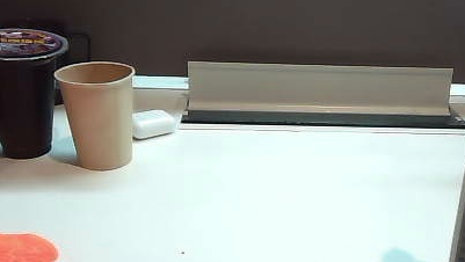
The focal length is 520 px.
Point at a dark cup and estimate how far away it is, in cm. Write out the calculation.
Position in the image: (17, 57)
Edge pixels: (12, 29), (12, 158)
Size in pixels = 158 - 29 = 129 px
Real size ≈ 13.0 cm
Distance = focal length × real size / size in pixels = 520 × 13.0 / 129 = 52.4 cm
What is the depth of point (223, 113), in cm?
70.1
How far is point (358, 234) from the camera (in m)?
0.444
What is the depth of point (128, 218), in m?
0.453
